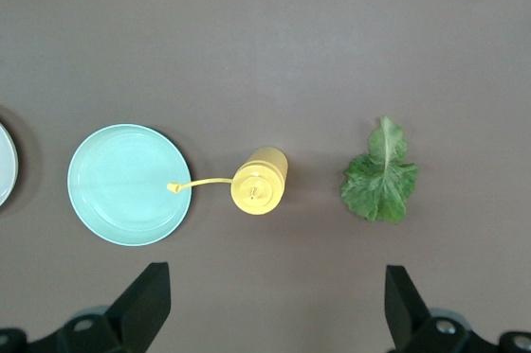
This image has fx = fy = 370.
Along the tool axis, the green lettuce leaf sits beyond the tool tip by 0.419 meters.
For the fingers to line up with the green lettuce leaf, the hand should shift 0.130 meters right.
